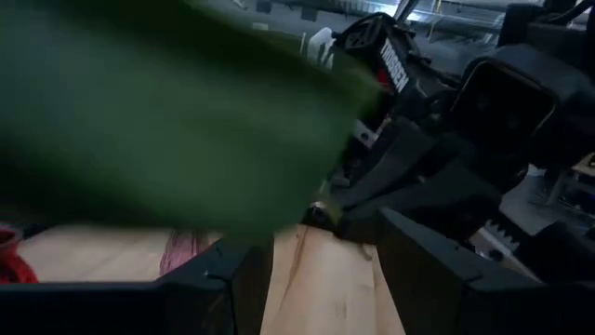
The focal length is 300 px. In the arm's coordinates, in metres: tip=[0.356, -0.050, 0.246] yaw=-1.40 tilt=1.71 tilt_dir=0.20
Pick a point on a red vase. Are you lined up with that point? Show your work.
Red vase: at (17, 273)
Spot straight below the gripper: below the picture
Offset right in the picture ≈ -0.243 m
Offset up in the picture ≈ 0.152 m
Picture right, in the arm's axes = (cos(yaw), sin(yaw)) = (cos(-1.40), sin(-1.40)) = (0.170, -0.985)
Picture up, in the arm's axes = (-sin(yaw), cos(yaw)) = (0.985, 0.170)
Move = offset right × picture right + offset up × picture up = -0.243 × (0.170, -0.985) + 0.152 × (0.985, 0.170) = (0.108, 0.265) m
Target = tip + move = (0.356, -0.050) + (0.108, 0.265) = (0.464, 0.215) m
Distance to move = √(0.108² + 0.265²) = 0.286 m
Lined up (within 0.02 m)? 0.286 ≥ 0.02, so no
